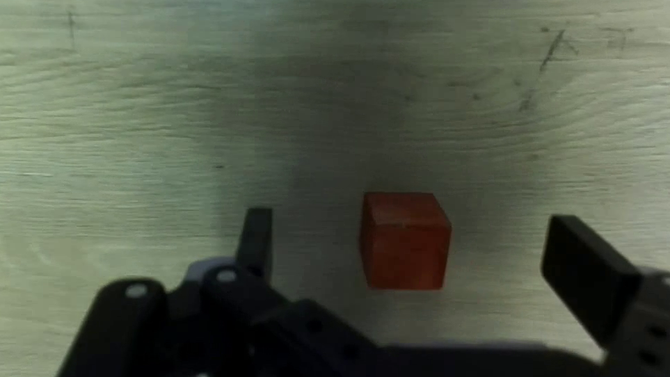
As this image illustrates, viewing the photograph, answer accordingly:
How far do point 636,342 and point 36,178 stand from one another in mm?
278

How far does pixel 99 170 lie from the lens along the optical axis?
26.8cm

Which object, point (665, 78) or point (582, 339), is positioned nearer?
point (665, 78)

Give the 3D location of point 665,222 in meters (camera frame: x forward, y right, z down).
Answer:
(0.314, 0.194, 0.020)

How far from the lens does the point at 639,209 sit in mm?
309

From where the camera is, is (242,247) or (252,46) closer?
(242,247)

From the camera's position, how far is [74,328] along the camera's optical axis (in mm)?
308

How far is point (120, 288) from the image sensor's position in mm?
105

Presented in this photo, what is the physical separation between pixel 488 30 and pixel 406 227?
106mm

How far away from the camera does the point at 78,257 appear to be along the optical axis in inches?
11.38

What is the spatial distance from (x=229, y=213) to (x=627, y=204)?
0.23 meters

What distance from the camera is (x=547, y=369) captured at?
0.309 feet

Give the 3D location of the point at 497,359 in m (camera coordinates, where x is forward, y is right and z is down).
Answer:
(0.096, 0.029, 0.031)

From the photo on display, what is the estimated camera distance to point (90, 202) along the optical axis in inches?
10.85

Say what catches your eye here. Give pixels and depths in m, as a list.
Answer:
- orange block (406, 250): 0.260 m

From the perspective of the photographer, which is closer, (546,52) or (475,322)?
(546,52)

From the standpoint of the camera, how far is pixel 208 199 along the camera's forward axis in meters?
0.28

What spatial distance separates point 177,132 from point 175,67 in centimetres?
3.4
